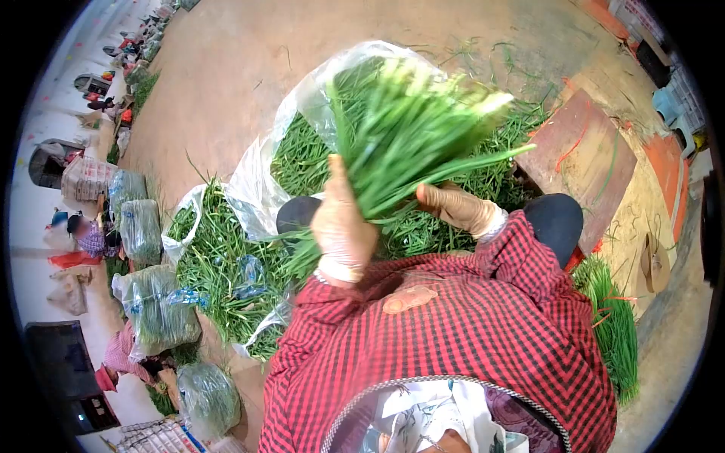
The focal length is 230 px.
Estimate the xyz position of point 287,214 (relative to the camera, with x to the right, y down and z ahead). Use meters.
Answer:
(-0.163, -0.031, 0.465)

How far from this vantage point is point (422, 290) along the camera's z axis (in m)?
0.312

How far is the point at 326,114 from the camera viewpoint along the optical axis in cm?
59.1

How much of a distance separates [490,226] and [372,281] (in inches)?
9.74

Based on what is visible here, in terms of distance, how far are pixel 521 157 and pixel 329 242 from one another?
1.597 ft

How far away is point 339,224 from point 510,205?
0.588 metres

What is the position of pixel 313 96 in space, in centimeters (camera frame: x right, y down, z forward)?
(-15.2, -39.2, 58.8)

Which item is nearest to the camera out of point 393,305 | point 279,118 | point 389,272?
point 393,305

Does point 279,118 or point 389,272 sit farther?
point 279,118

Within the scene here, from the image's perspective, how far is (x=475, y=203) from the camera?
0.928 ft

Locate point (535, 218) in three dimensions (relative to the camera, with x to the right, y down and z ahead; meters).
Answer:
(0.335, -0.022, 0.367)

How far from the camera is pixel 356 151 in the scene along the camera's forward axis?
30.5 cm

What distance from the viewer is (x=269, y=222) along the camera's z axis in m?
0.622

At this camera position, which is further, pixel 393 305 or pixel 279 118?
pixel 279 118

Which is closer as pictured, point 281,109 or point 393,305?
point 393,305

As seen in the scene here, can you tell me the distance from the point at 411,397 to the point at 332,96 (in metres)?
0.740

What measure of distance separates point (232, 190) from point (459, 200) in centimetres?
50.1

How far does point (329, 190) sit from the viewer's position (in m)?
0.313

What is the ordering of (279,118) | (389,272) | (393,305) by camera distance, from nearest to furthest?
(393,305), (389,272), (279,118)

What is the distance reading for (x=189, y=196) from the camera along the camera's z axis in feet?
1.839

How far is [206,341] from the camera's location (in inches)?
46.88

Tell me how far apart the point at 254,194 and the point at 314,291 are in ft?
1.062

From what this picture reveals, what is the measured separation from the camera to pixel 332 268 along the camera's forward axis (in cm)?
32.5
